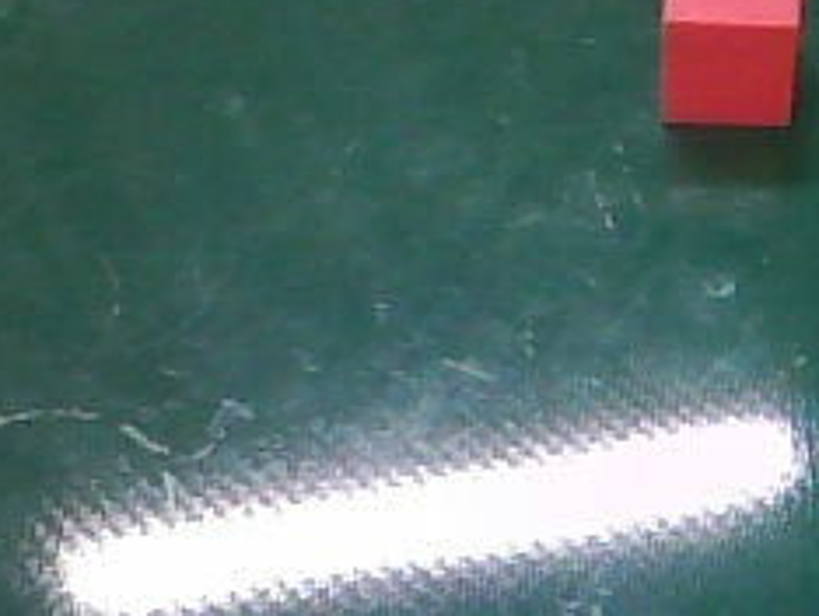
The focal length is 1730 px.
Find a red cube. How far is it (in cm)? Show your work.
Pixel: (733, 29)
Endpoints: (663, 31), (803, 31)
Apparent size = 803 − 663 = 140 px
Physical size ≈ 3.6 cm
Distance = focal length × physical size / apparent size = 1730 × 3.6 / 140 = 44.5 cm
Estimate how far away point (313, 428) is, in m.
0.41
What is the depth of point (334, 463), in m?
0.41
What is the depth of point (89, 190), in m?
0.47
